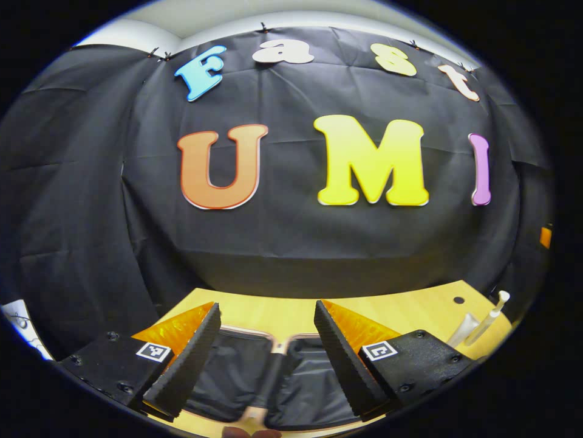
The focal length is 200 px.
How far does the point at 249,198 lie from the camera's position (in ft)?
1.622

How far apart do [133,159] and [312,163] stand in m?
0.585

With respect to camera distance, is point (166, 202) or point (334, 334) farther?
point (166, 202)

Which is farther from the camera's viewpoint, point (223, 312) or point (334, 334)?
point (223, 312)

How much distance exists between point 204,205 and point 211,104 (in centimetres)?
35.7

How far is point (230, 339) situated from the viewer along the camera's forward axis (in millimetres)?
304

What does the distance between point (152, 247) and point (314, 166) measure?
608mm

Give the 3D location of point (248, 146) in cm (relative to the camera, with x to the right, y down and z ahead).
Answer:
(-11.1, -22.0, 46.8)

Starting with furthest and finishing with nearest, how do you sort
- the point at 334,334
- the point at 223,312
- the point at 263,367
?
the point at 223,312 → the point at 263,367 → the point at 334,334

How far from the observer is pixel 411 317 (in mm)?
393

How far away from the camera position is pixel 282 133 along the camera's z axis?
17.98 inches

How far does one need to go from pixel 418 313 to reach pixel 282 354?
1.337ft

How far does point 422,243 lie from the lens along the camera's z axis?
1.577 feet

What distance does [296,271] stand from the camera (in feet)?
1.724

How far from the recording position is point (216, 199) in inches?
19.73

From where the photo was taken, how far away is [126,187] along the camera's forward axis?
0.477m

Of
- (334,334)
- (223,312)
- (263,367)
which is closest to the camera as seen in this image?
(334,334)

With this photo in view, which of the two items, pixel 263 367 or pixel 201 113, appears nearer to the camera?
pixel 263 367

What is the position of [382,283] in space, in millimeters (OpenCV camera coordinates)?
(283, 222, 514)

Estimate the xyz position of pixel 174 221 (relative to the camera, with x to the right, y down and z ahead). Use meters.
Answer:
(-0.367, 0.007, 0.526)

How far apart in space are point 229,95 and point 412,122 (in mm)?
548

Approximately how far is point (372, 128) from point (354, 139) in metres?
0.070

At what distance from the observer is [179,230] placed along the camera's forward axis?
53.1 cm
